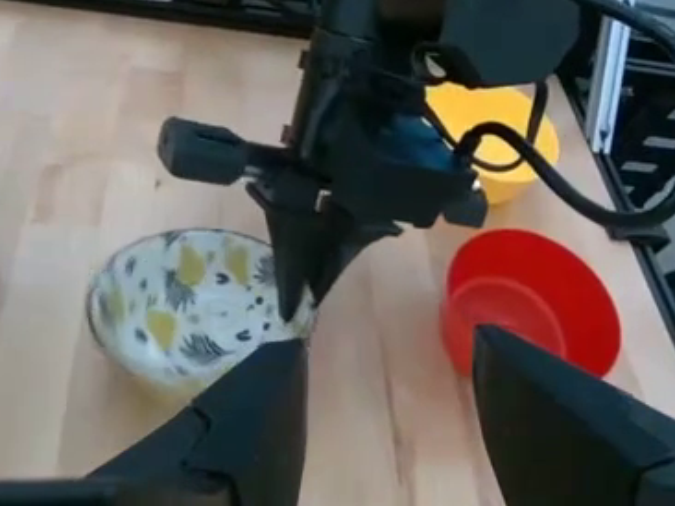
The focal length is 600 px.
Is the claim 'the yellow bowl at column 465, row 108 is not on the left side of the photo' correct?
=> yes
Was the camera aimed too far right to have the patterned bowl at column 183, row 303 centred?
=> yes
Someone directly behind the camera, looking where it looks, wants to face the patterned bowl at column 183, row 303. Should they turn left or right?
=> left
